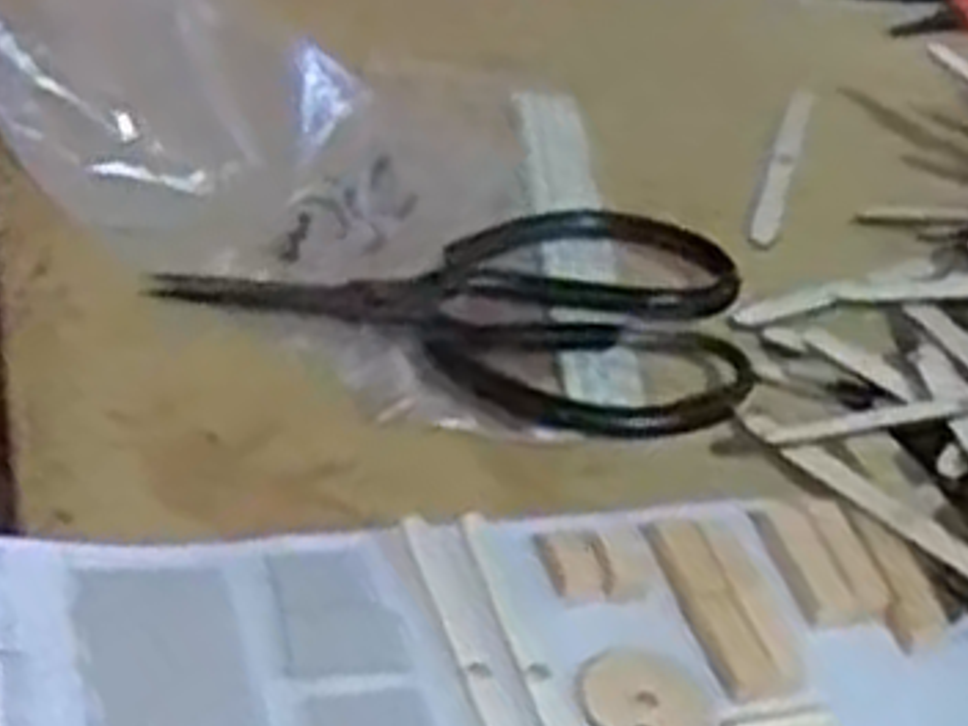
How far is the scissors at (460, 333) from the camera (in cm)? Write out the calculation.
Edge pixels: (149, 291), (741, 291)
Real size across the line of sight ≈ 19.2 cm
Apparent size = 741 - 149 = 592 px
Focal length ≈ 1980 px
Depth = focal length × real size / apparent size = 1980 × 19.2 / 592 = 64.2 cm
